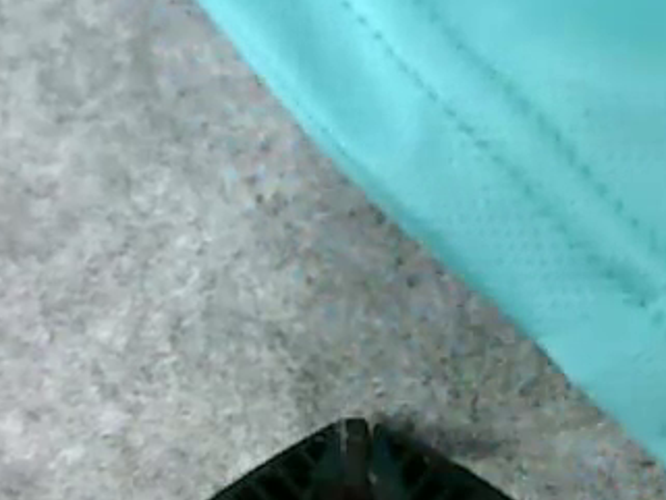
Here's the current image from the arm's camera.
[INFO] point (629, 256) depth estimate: 11.3 centimetres
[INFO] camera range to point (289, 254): 12.2 centimetres
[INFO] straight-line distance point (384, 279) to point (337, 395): 1.7 centimetres
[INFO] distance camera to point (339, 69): 11.5 centimetres
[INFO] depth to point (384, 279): 12.1 centimetres
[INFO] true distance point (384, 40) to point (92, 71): 3.7 centimetres
